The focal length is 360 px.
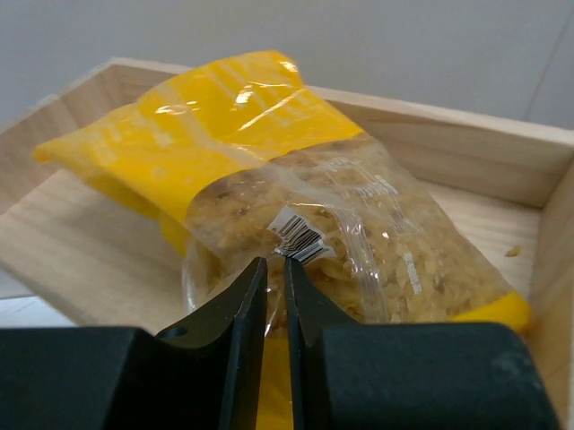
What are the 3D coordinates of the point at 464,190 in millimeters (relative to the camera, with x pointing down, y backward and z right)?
(-19, -242, 120)

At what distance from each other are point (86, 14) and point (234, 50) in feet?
0.505

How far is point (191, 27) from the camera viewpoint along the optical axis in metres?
0.374

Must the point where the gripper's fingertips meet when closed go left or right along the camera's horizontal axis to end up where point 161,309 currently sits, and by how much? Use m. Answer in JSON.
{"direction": "left", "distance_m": 0.070}

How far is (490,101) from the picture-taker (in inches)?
16.96

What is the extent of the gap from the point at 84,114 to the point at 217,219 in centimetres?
25.1

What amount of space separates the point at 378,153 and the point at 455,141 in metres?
0.057

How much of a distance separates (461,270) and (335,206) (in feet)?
0.227

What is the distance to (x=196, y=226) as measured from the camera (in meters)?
0.161

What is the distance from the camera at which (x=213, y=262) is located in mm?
174

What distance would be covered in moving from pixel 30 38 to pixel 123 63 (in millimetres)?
145

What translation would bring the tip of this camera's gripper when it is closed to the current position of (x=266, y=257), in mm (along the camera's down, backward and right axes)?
(-3, 3, -4)

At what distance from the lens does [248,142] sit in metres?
0.200

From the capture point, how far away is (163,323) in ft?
0.668

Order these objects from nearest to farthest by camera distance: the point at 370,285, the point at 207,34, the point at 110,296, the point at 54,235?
1. the point at 370,285
2. the point at 110,296
3. the point at 54,235
4. the point at 207,34

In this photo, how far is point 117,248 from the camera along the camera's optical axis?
0.246 meters

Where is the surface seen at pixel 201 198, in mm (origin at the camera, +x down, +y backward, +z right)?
(-9, -163, -40)

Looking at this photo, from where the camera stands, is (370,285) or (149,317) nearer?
(370,285)

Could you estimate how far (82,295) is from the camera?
0.223m

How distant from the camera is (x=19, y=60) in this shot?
0.393m

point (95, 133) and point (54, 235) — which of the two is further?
point (54, 235)

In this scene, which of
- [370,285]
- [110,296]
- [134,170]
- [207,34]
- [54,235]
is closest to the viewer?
[370,285]

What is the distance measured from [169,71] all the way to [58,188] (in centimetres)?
13.8

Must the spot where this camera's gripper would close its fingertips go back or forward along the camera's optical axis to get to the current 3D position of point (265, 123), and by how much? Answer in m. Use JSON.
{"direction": "forward", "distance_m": 0.060}

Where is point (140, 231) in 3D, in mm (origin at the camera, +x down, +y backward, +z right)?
(10, -255, -107)

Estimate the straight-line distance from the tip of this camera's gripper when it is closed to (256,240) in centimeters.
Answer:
1.3
